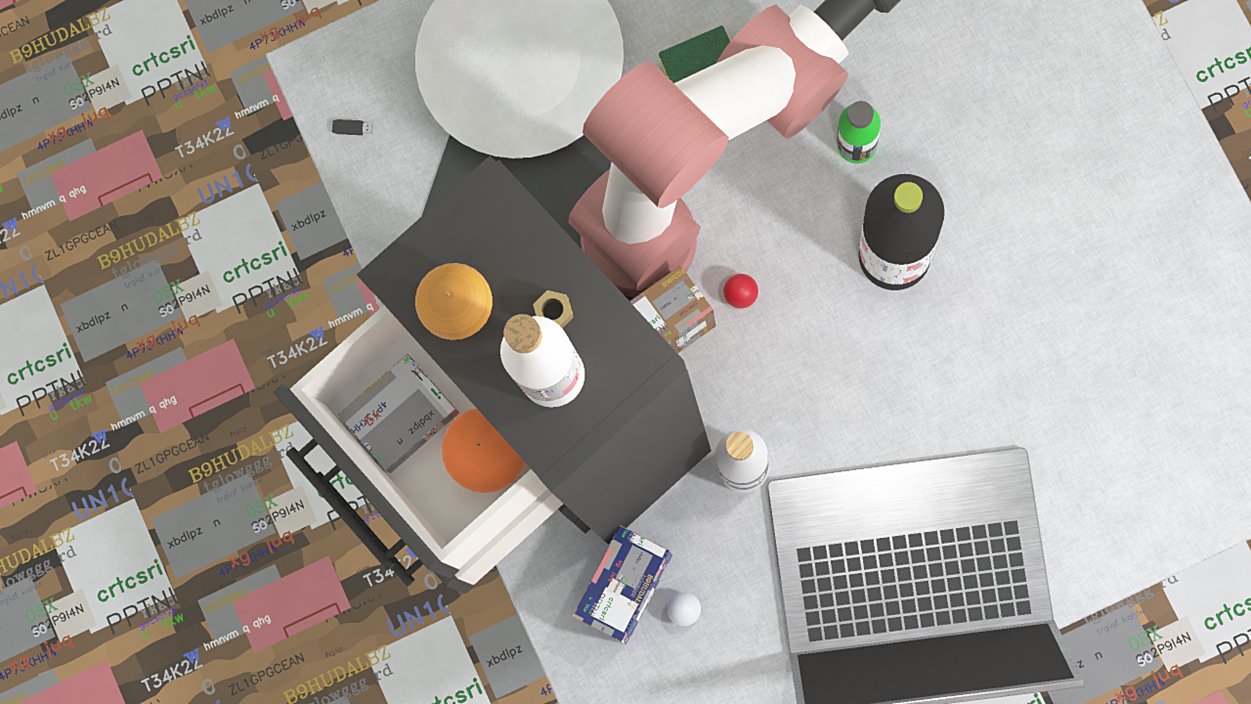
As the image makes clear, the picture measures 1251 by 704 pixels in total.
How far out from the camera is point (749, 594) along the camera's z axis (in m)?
2.599

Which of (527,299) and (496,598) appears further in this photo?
(496,598)

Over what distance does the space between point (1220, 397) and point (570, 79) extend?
2.889 ft

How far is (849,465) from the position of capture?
102.94 inches

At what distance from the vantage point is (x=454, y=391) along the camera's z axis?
7.109ft

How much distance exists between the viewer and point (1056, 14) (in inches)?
105.75

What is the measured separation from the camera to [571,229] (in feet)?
8.808

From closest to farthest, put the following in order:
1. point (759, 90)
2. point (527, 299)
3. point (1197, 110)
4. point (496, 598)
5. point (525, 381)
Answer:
point (525, 381), point (527, 299), point (759, 90), point (1197, 110), point (496, 598)

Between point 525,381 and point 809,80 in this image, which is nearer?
point 525,381

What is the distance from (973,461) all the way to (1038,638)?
0.741 feet

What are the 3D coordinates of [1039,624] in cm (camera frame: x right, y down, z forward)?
(48.5, 31.9, 254.7)

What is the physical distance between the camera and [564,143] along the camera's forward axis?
2682mm

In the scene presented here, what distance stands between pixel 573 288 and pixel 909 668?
720mm

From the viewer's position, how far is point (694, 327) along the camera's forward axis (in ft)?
8.418

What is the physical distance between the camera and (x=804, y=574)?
2.585 metres

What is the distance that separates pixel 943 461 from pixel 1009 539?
0.120 m

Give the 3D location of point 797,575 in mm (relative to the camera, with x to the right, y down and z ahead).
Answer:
(204, 266, 2586)
